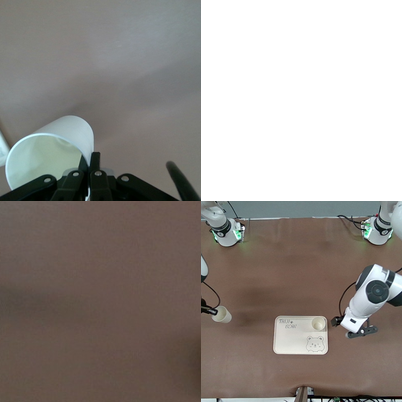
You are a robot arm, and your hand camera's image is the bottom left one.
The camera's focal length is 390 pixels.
(1) Work out how far the point at (30, 220) is from the point at (3, 315). I need it in centimetres.
Solution: Roughly 9.1 cm in a straight line.
(2) please estimate depth for the point at (3, 315)
I need it in centimetres.
Solution: Depth: 38.5 cm.
(3) What's the depth of the point at (86, 387) in this frame? I need it in centimetres.
Solution: Somewhere near 38.8 cm.
(4) What is the distance between the point at (107, 252) and the point at (122, 205), measured point to point? I need it in centimetres.
Solution: Estimated: 4.4 cm.
(5) Determine the distance from the point at (110, 248) to the point at (86, 387). I need it in centimetres.
Solution: 13.4 cm
(6) What distance is the point at (107, 252) from the camera at? I need it in centimetres.
Solution: About 36.2 cm from the camera.
(7) Find out if the point at (110, 248) is farther than 54 cm from the camera
Solution: Nope
